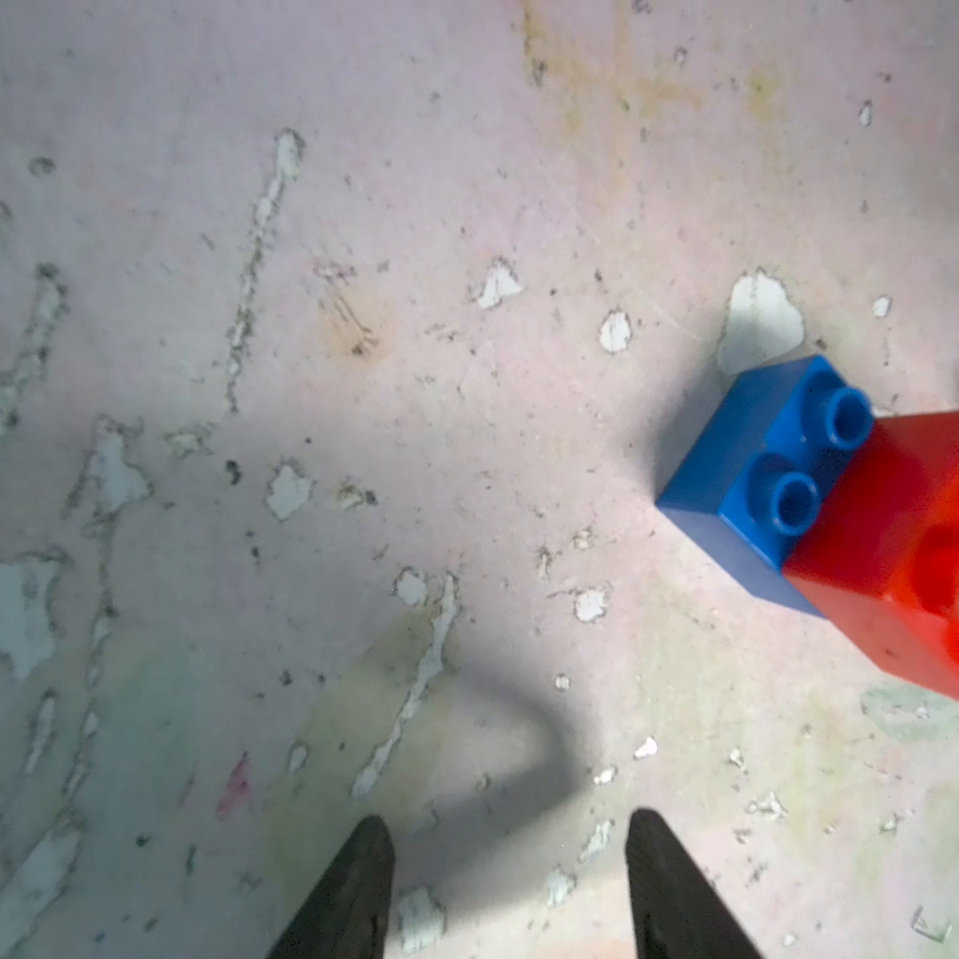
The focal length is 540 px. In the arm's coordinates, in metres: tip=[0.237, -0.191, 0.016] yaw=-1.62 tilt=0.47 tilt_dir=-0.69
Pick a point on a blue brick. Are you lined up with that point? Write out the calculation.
Blue brick: at (789, 427)
Spot straight below the gripper: (500, 801)
Error right in the picture ≈ 0.043 m
Error up in the picture ≈ 0.064 m
Picture right, in the arm's axes = (cos(yaw), sin(yaw)) = (cos(-1.62), sin(-1.62)) = (-0.049, -0.999)
Picture up, in the arm's axes = (-sin(yaw), cos(yaw)) = (0.999, -0.049)
Move = error right * picture right + error up * picture up = 0.043 * (-0.049, -0.999) + 0.064 * (0.999, -0.049) = (0.062, -0.046) m
Target = tip + move = (0.237, -0.191) + (0.062, -0.046) = (0.299, -0.237) m
Distance to move = sqrt(0.062^2 + (-0.046)^2) = 0.077 m
Lined up (within 0.02 m)? 0.077 >= 0.02, so no
